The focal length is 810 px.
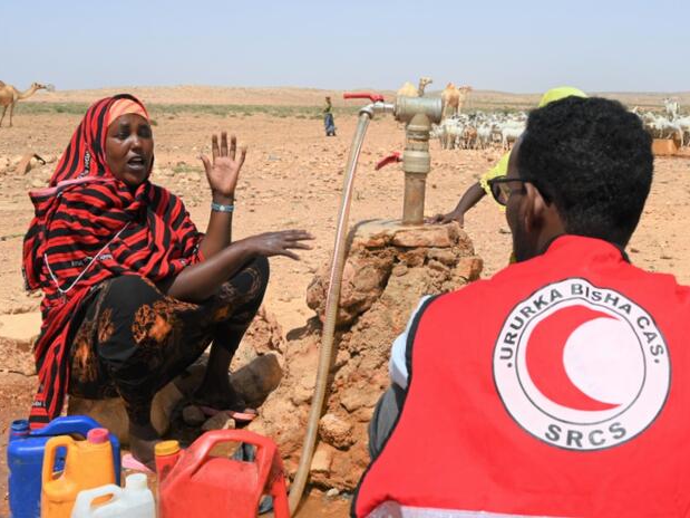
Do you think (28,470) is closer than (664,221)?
Yes

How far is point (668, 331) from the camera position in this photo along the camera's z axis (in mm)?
1327

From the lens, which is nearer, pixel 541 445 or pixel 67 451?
pixel 541 445

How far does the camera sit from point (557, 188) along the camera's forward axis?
1.53 m

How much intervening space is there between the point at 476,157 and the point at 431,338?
14173mm

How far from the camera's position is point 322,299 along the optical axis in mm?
3101

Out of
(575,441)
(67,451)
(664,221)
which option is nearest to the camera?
(575,441)

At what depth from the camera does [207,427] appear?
3403mm

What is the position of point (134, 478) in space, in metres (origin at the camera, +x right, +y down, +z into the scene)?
(-0.55, 0.57, 2.08)

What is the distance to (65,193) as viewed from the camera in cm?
314

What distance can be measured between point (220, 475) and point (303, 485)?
611 mm

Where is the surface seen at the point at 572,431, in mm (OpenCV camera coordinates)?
(352, 267, 1268)

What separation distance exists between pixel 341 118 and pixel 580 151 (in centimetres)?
3672

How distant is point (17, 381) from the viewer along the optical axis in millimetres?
4230

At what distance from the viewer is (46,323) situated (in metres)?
3.18

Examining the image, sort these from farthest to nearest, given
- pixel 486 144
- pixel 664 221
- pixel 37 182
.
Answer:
1. pixel 486 144
2. pixel 37 182
3. pixel 664 221

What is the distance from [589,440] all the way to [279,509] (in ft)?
4.32

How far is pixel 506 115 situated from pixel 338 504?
77.1ft

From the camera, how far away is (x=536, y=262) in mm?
1447

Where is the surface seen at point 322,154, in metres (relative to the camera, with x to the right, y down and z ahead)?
(-0.44, -2.05, 15.89)

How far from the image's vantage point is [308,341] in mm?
3284

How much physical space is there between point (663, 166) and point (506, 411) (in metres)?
13.2

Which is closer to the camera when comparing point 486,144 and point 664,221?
point 664,221
